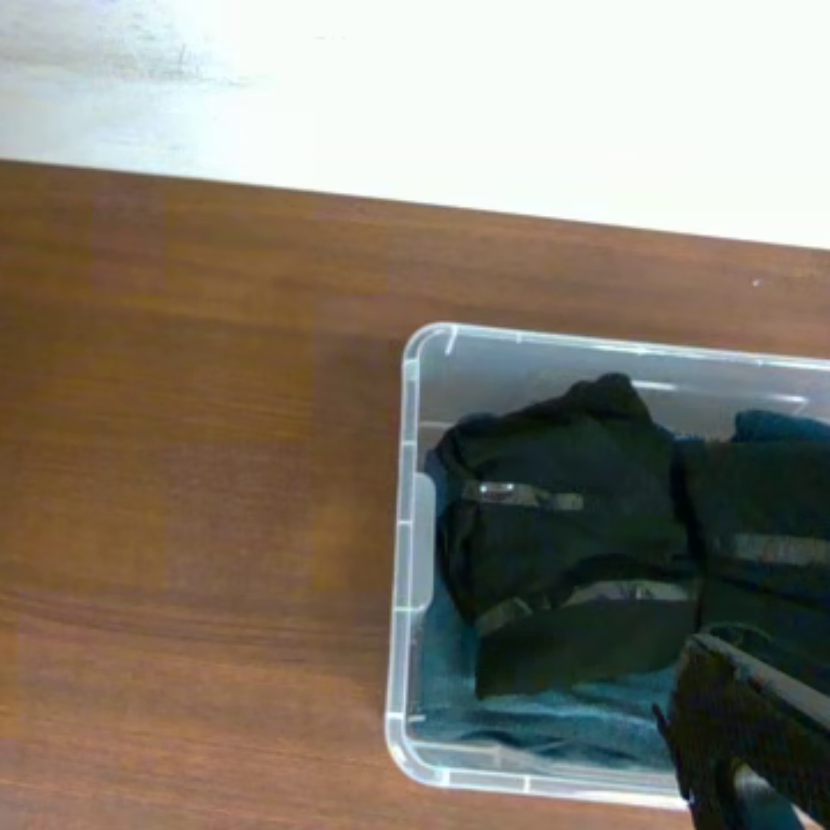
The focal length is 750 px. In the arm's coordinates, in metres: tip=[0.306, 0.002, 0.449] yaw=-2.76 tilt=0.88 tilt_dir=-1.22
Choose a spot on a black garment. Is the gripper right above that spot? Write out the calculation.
Black garment: at (568, 566)
Going straight down, the gripper lands at: (292, 740)
Offset right in the image ~ 0.161 m
Offset up in the image ~ 0.095 m
Image right, in the arm's axes = (cos(yaw), sin(yaw)) = (cos(-2.76), sin(-2.76)) = (-0.928, -0.372)
Image up, in the arm's axes = (-sin(yaw), cos(yaw)) = (0.372, -0.928)
Move = offset right * image right + offset up * image up = 0.161 * (-0.928, -0.372) + 0.095 * (0.372, -0.928) = (-0.114, -0.148) m
New position = tip + move = (0.306, 0.002) + (-0.114, -0.148) = (0.192, -0.146) m
Length of the move = sqrt((-0.114)**2 + (-0.148)**2) = 0.187 m
Lined up (within 0.02 m)? 0.187 >= 0.02, so no
